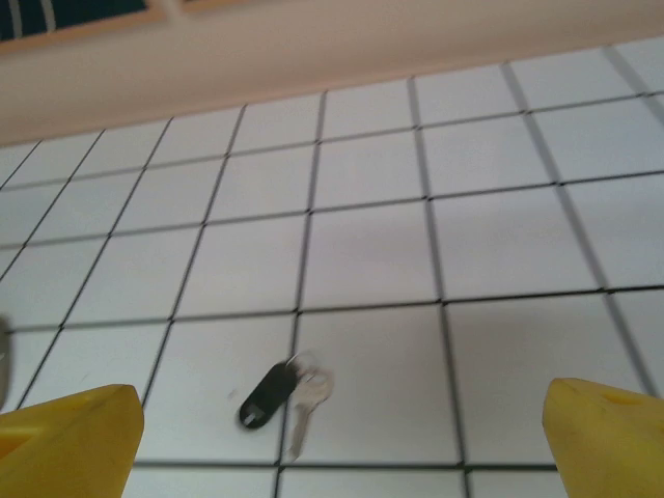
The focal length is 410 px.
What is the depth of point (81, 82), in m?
0.526
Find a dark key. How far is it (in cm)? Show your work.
Pixel: (277, 384)
Edge pixels: (244, 427), (294, 364)
Span in pixels = √((294 - 244)² + (427 - 364)²) = 80 px
Physical span ≈ 4.7 cm
Depth = focal length × physical span / span in pixels = 410 × 4.7 / 80 = 24.1 cm
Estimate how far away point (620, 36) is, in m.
0.427
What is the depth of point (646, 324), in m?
0.235
